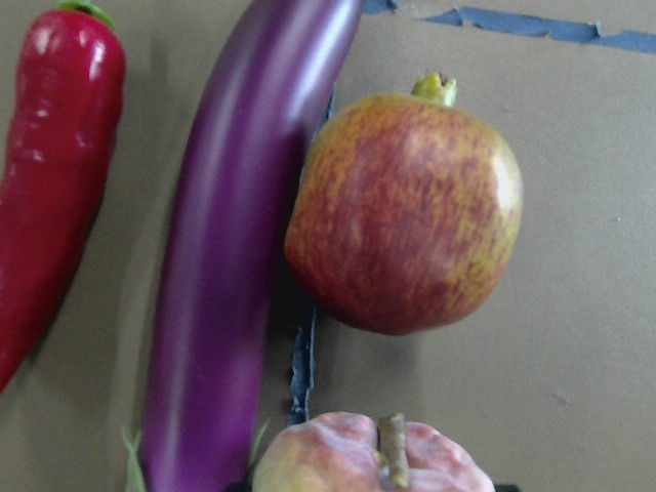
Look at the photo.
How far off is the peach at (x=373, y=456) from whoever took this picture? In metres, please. about 0.128 m
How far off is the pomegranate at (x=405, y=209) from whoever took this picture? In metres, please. about 0.123 m
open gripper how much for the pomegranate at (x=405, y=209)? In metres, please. about 0.073 m
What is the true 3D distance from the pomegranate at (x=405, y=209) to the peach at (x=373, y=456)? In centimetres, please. about 6.7 cm
